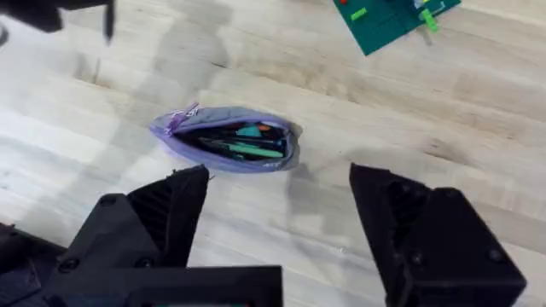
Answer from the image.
**Question:** Depth of the bag at x=227, y=140 from the viewer?
[1] 18.9in
[2] 33.4in
**Answer:** [1] 18.9in

**Question:** Which is nearer in depth, the point at x=8, y=78 or the point at x=457, y=19?
[1] the point at x=457, y=19
[2] the point at x=8, y=78
**Answer:** [1] the point at x=457, y=19

**Question:** Tell me how far into the scene the point at x=389, y=36 sits, measured from the camera.
[1] 18.9in
[2] 12.4in
**Answer:** [1] 18.9in

**Question:** The bag at x=227, y=140 is how far from the point at x=389, y=36?
[1] 5.6in
[2] 11.7in
**Answer:** [2] 11.7in

**Question:** How far is the point at x=62, y=70 from me, looking through this camera?
[1] 157.1in
[2] 42.3in
[3] 81.6in
[4] 22.0in
**Answer:** [4] 22.0in

**Question:** What distance is the point at x=26, y=254 from the camera at?
[1] 68.8in
[2] 38.2in
[3] 21.2in
[4] 123.8in
**Answer:** [3] 21.2in

